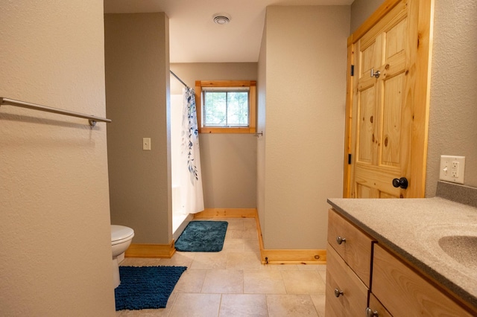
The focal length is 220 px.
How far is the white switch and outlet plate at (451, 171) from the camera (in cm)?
97.9
